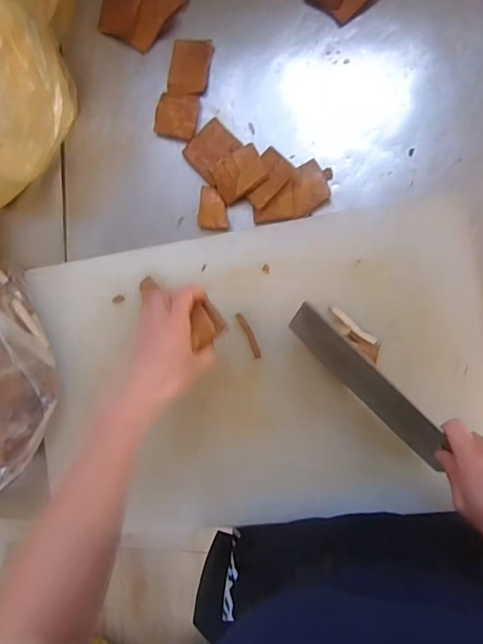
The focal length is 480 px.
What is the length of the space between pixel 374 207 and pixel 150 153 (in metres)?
0.286

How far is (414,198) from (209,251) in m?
0.243

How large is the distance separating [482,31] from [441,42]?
4.2 cm

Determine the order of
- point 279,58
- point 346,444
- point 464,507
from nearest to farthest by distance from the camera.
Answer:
point 464,507, point 346,444, point 279,58

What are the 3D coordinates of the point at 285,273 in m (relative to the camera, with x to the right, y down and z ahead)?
(0.052, -0.056, 0.565)

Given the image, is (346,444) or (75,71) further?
(75,71)

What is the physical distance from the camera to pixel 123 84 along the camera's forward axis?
24.13 inches

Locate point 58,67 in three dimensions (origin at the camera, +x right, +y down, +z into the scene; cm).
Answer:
(-21.7, -29.9, 58.3)

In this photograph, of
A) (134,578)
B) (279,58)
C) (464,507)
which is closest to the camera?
(464,507)

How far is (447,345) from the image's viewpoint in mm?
526

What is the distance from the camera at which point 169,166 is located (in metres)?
0.614

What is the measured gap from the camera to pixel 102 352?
605 millimetres

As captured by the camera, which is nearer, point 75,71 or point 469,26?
point 469,26

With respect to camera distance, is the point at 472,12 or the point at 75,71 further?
the point at 75,71

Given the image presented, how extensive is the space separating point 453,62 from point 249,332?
1.235 ft

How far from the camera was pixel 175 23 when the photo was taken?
61.0cm

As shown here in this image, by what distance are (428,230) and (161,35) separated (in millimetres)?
403

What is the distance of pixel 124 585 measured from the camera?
4.767ft

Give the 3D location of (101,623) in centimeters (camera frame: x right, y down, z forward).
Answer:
(-42.3, 91.1, 142.4)

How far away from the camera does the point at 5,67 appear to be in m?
0.529

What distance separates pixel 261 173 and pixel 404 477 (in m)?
0.372

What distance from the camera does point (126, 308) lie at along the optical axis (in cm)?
60.5

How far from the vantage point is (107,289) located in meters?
0.603
